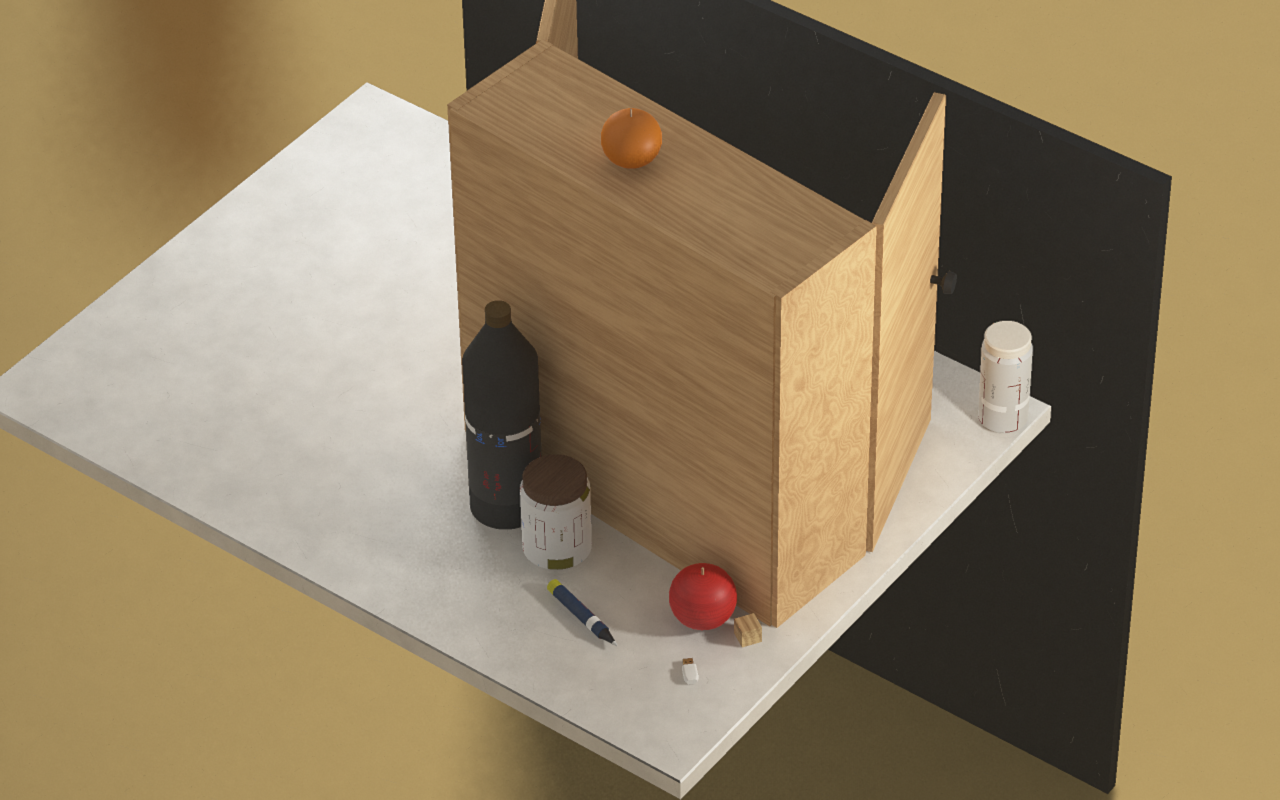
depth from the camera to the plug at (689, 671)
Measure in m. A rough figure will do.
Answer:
5.0m
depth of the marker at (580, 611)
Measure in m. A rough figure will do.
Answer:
5.0m
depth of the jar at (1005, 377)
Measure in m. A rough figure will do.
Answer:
5.2m
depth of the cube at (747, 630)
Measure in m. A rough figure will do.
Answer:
5.0m
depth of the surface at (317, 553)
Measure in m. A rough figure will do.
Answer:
5.1m
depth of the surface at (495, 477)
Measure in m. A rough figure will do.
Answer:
5.1m
